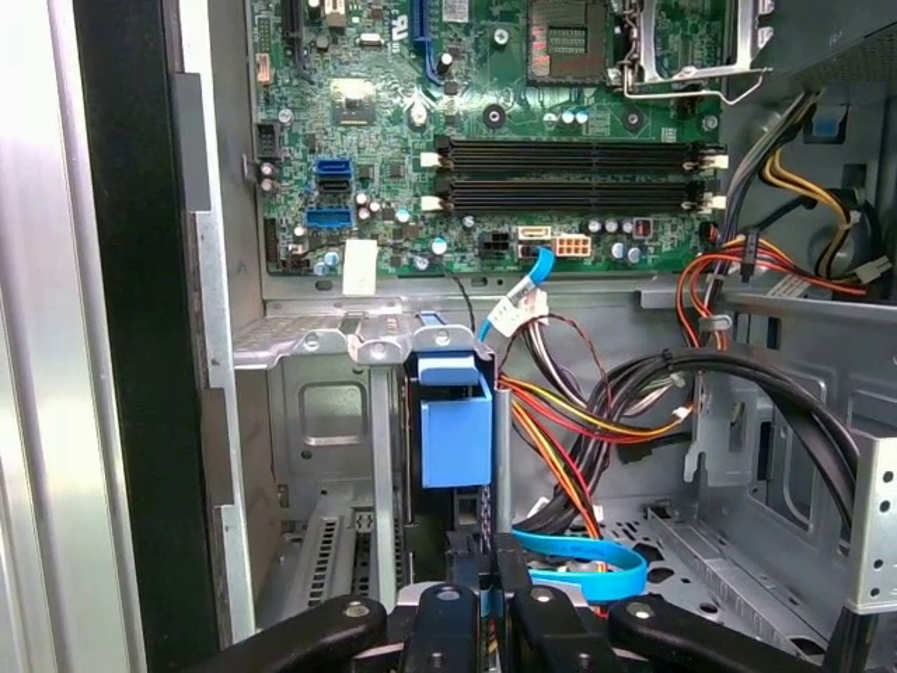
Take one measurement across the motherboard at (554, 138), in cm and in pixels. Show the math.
Real size ≈ 24.3 cm
Endpoints: (255, 138), (716, 138)
Size in the image = 716 - 255 = 461 px
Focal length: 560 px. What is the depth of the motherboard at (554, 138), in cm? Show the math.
Depth = focal length · real size / size in the image = 560 · 24.3 / 461 = 29.5 cm
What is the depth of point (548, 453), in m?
0.26
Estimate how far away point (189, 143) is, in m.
0.13
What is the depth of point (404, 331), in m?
0.17
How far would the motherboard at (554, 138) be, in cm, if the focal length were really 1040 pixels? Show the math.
Depth = focal length · real size / size in the image = 1040 · 24.3 / 461 = 54.8 cm
